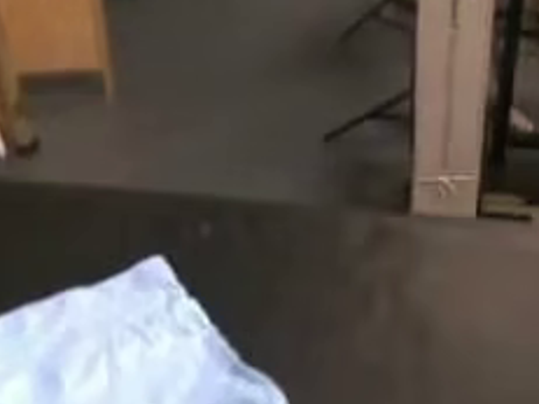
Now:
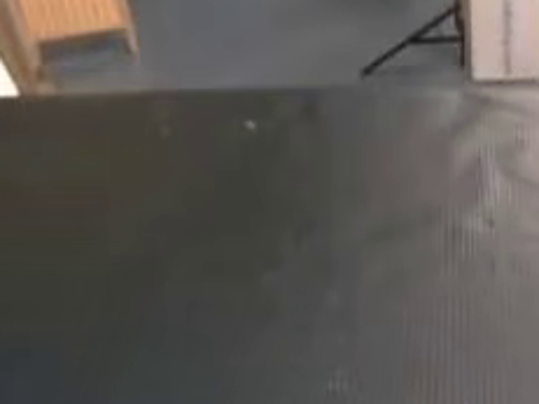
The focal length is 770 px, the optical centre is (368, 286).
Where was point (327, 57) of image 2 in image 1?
[293, 119]
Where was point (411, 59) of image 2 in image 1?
[370, 133]
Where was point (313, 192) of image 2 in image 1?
[246, 293]
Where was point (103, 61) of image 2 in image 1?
[79, 98]
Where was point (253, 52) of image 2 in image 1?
[222, 106]
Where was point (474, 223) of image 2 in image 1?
[360, 331]
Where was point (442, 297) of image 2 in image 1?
[326, 386]
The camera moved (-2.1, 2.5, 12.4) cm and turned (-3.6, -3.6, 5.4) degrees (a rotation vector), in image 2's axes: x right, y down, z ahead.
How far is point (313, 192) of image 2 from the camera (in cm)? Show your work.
Match in image 1: (246, 293)
Lens distortion: small
Without the rotation = (246, 293) rotated by (3.6, 3.6, -5.4) degrees = (294, 254)
Disparity in y = 254 - 192 = 62 px
Pixels from centre = 254 - 286 = -32 px
Depth = (focal length * move down - pixels from centre * move ahead) / disparity = (770 * 2.5 - (-32) * 12.4) / 62 = (1925 - (-396.8)) / 62 = 2321.8 / 62 = 37.4 cm
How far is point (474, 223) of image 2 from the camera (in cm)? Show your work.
Match in image 1: (360, 331)
Lens distortion: small
Without the rotation = (360, 331) rotated by (3.6, 3.6, -5.4) degrees = (410, 281)
Disparity in x = 410 - 474 = -64 px
Pixels from centre = 410 - 368 = 42 px
Depth = (focal length * move right - pixels from centre * move ahead) / disparity = (770 * (-2.1) - 42 * 12.4) / (-64) = (-1617 - 520.8) / (-64) = -2137.8 / (-64) = 33.4 cm
